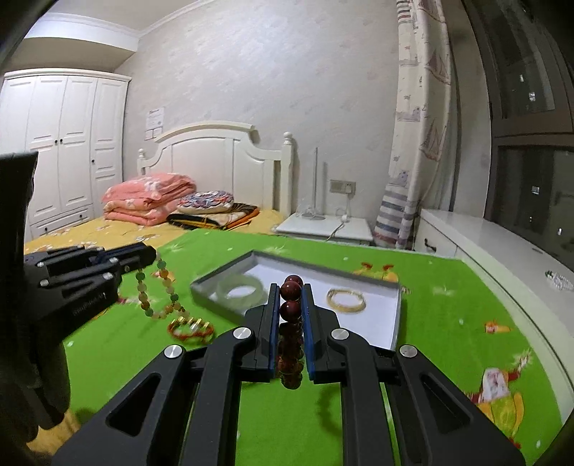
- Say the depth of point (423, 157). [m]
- It's 0.77m away.
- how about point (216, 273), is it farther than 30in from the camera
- Nope.
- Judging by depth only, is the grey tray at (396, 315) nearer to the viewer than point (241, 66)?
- Yep.
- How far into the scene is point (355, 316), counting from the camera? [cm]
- Somewhere near 30cm.
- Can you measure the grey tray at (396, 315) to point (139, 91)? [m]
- About 2.80m apart.
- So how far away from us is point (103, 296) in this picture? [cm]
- 10cm, roughly.
